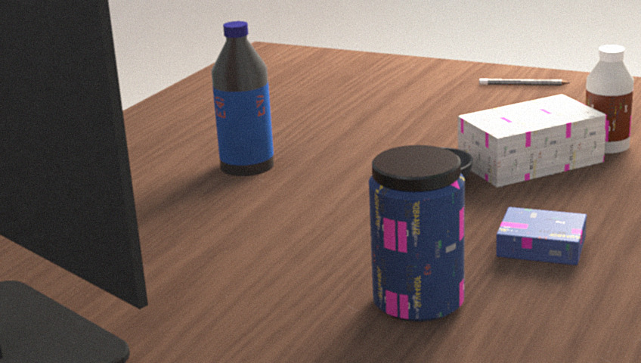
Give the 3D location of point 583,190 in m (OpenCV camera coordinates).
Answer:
(0.307, 0.010, 1.253)

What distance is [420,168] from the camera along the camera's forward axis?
95.9cm

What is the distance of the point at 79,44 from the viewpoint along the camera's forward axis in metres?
0.704

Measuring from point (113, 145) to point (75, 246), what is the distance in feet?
0.391

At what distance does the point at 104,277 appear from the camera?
78.0cm

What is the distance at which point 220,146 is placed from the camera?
1.348m

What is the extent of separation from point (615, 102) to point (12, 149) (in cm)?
78.8

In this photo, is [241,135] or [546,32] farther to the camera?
[546,32]

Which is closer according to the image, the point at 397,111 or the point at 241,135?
the point at 241,135

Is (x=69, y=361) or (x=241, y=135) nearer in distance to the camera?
(x=69, y=361)

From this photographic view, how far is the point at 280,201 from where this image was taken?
1.268m

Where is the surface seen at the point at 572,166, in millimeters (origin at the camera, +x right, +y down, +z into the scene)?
(307, -18, 1308)

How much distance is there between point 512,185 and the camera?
50.23 inches

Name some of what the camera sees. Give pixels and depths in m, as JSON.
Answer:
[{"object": "bottle", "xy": [242, 105], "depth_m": 1.309}, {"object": "pencil", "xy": [522, 82], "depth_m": 1.612}]

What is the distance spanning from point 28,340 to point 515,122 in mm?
627

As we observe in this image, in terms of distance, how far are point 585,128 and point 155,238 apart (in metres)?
0.529

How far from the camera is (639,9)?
4.573 m

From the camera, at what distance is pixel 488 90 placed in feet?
5.260
